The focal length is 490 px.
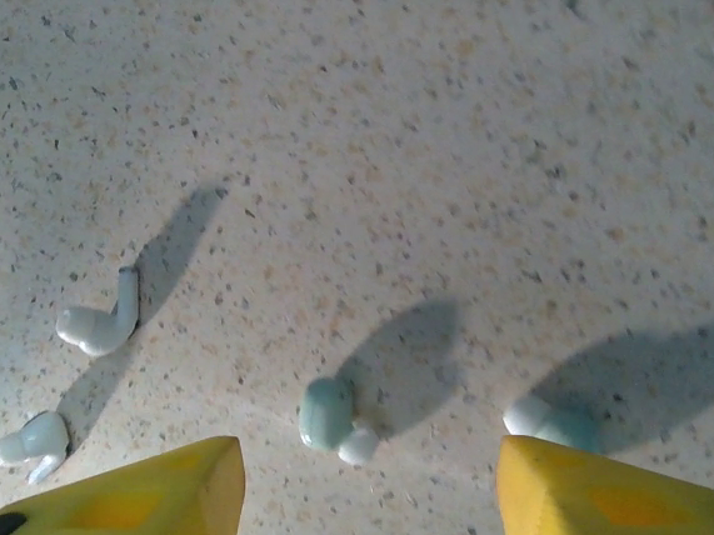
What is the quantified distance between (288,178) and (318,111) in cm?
2.1

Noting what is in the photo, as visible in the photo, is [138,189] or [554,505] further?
[138,189]

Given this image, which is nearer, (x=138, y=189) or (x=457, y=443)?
(x=457, y=443)

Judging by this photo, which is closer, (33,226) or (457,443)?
(457,443)

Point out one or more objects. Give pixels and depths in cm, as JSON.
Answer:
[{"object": "mint earbud", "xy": [331, 415], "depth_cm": 13.6}]

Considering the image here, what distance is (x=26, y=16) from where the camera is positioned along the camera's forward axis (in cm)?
17.7

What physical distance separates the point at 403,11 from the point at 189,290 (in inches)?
4.23

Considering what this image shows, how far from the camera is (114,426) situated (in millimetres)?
179

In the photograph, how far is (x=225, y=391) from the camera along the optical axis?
16.2 centimetres

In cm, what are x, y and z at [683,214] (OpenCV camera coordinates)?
(7.8, -1.3, 11.6)

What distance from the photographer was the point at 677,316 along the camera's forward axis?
0.118 m

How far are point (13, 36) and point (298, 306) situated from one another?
0.147 metres

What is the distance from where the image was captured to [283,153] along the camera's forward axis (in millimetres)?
149

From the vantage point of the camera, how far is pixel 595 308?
12.4 centimetres

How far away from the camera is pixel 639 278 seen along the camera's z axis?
12.0 cm

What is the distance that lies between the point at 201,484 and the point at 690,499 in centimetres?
6.8

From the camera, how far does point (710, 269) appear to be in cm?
11.5

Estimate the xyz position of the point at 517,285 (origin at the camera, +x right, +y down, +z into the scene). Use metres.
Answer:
(0.043, 0.005, 0.130)
